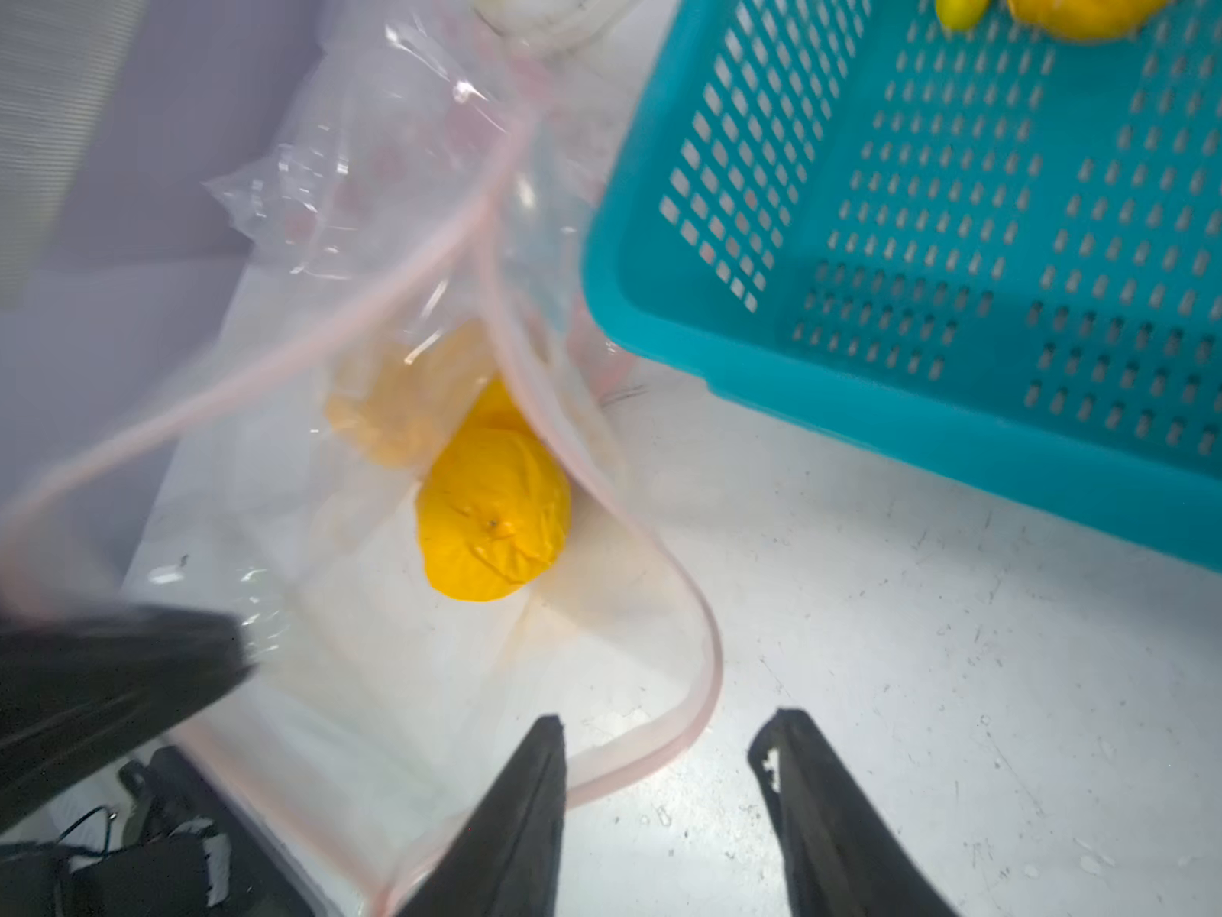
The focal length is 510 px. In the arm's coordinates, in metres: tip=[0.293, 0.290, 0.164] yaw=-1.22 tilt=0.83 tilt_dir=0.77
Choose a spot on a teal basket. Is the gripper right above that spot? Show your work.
Teal basket: pixel (976, 443)
Spot straight below the gripper: (805, 665)
Gap right in the image ≈ 0.062 m
Gap up in the image ≈ 0.058 m
Image right, in the arm's axes = (cos(yaw), sin(yaw)) = (cos(-1.22), sin(-1.22)) = (0.344, -0.939)
Image up, in the arm's axes = (-sin(yaw), cos(yaw)) = (0.939, 0.344)
Move = gap right × image right + gap up × image up = 0.062 × (0.344, -0.939) + 0.058 × (0.939, 0.344) = (0.076, -0.038) m
Goal = tip + move = (0.293, 0.290) + (0.076, -0.038) = (0.369, 0.252) m
Distance to move = √(0.076² + (-0.038)²) = 0.085 m
Lined up (within 0.02 m)? 0.085 ≥ 0.02, so no
